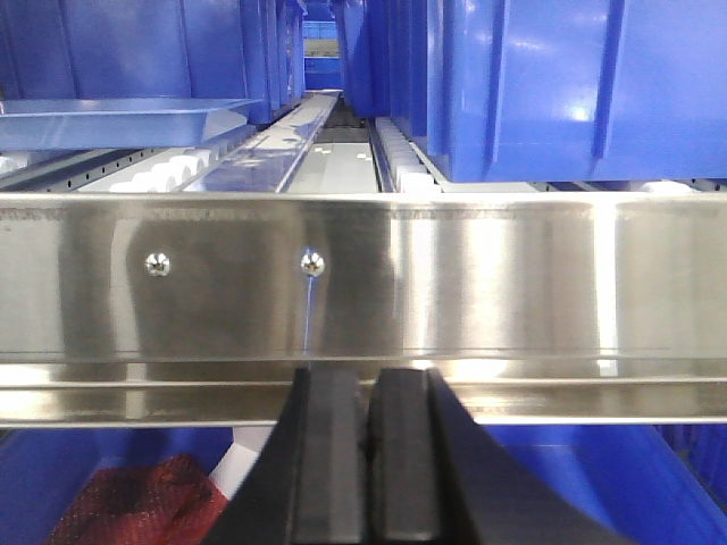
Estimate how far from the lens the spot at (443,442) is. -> 8.6 centimetres
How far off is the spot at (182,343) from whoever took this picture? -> 22.3 centimetres
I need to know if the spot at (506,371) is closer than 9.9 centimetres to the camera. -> nope
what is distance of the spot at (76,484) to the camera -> 81.4 centimetres
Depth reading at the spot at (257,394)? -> 23.4 centimetres
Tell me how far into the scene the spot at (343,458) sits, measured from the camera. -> 8.5 centimetres
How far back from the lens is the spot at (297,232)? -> 21.1 centimetres
